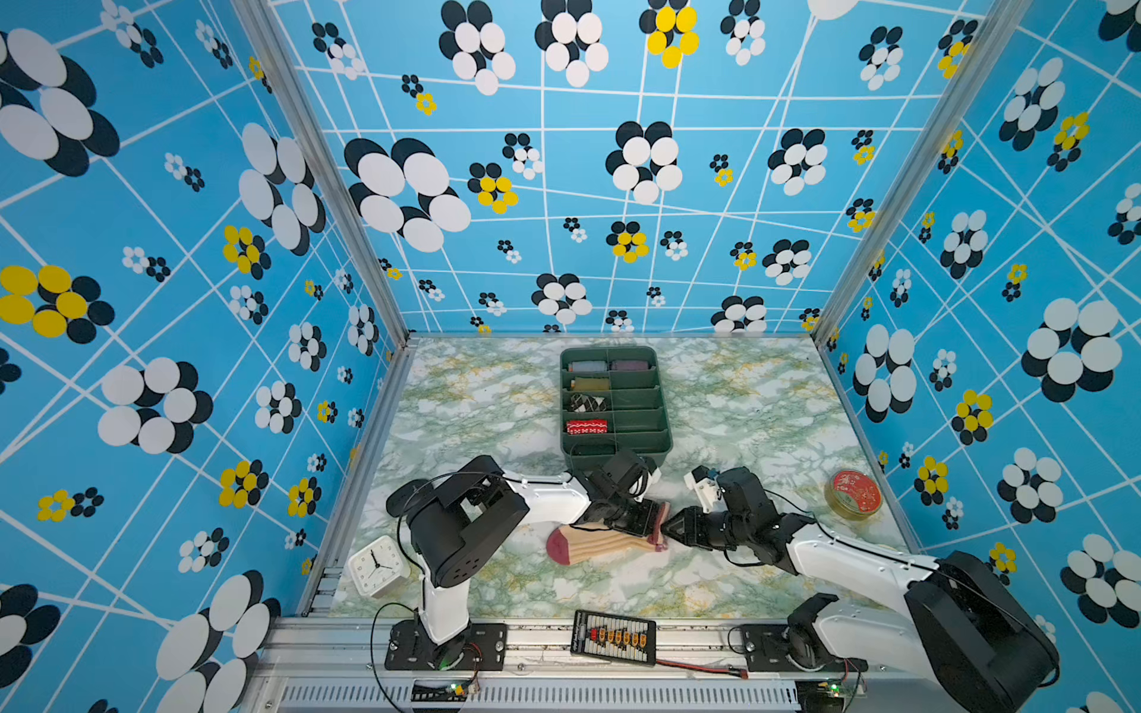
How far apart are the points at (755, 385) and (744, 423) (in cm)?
12.7
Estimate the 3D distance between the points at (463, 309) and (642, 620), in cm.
86.2
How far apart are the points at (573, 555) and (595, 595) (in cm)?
8.1
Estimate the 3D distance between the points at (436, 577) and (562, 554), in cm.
41.2
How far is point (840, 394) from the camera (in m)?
1.15
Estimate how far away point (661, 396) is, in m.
1.00
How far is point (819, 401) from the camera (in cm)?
108.4
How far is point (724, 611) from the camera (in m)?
0.79
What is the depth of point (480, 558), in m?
0.49
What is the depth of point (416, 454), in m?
1.00
